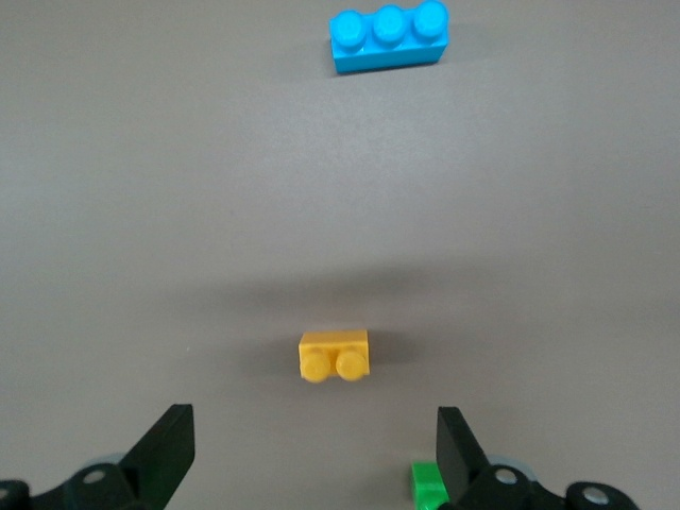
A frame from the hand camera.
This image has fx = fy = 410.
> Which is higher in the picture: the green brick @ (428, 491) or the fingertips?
The fingertips.
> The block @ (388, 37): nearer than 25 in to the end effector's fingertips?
Yes.
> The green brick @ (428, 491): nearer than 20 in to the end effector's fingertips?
Yes.
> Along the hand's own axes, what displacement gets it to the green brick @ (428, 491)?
3.6 in to the right, 6.9 in down and 8.1 in forward.
